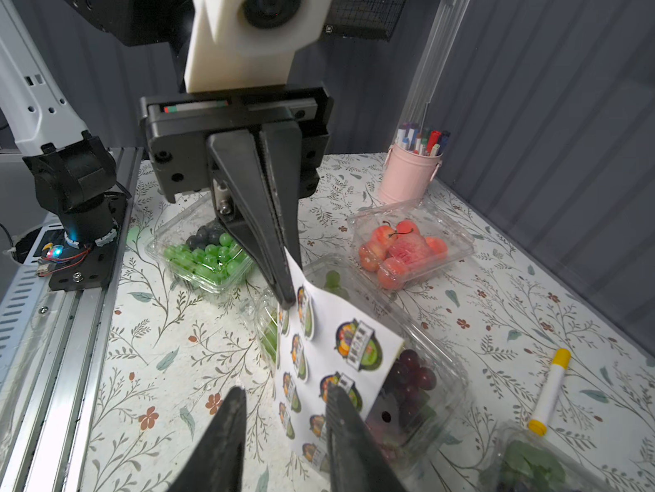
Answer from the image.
Q1. Which is farther away in this picture, the point at (29,341) or the point at (250,190)?
A1. point at (29,341)

Q2. Which of the point at (91,353) or the point at (232,165) is the shorter distance from the camera?
A2. point at (232,165)

Q3. Which is farther away in this picture, the point at (89,53) or the point at (553,49)?
A3. point at (553,49)

